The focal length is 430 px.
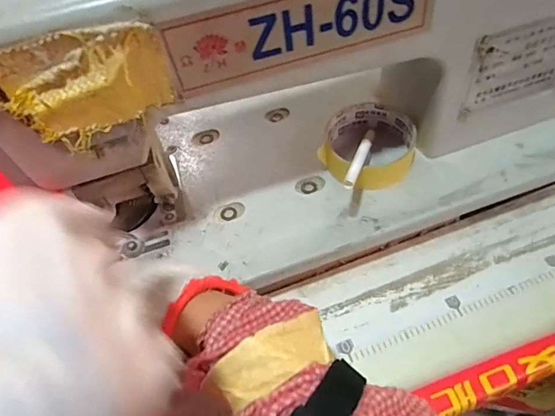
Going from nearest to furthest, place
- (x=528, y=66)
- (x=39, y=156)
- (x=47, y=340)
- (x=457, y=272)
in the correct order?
(x=47, y=340) < (x=39, y=156) < (x=528, y=66) < (x=457, y=272)

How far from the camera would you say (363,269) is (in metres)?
0.390

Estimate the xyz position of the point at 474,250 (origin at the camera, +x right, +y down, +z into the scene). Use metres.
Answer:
(0.182, 0.039, 0.386)

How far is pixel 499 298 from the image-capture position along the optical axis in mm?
357

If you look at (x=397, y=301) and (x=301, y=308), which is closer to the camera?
(x=301, y=308)

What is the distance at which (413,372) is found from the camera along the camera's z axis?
1.082ft

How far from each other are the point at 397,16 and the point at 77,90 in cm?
19.3

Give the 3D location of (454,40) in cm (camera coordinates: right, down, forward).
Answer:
(12.5, -11.8, 29.5)

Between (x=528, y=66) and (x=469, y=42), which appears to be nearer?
(x=469, y=42)

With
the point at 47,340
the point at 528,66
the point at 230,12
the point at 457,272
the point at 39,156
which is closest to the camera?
the point at 47,340

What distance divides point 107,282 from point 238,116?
32.2 centimetres

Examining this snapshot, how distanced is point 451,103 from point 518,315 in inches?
7.23

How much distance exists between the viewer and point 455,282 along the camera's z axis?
14.60 inches

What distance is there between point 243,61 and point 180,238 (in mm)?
170

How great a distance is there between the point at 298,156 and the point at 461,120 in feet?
0.499

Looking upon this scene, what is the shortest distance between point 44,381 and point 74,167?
20.0 centimetres

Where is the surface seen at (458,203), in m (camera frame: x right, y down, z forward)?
(0.154, -0.004, 0.354)

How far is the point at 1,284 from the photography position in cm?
11.9

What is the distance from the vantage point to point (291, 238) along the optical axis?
35.4cm

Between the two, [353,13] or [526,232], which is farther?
[526,232]

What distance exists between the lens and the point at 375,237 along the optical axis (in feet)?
1.155

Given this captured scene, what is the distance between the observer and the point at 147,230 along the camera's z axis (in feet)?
1.246

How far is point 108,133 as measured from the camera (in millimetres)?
256
